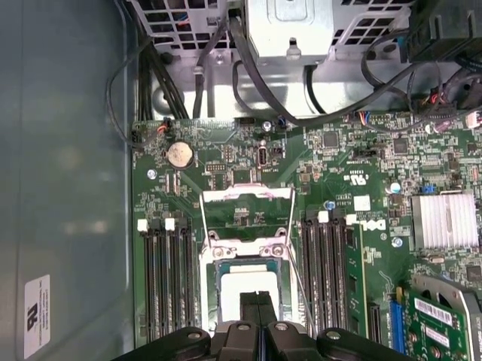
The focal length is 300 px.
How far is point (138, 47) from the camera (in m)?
0.230
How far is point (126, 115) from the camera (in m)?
0.238
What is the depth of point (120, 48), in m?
0.231
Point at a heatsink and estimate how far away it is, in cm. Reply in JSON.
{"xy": [444, 217], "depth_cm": 23.2}
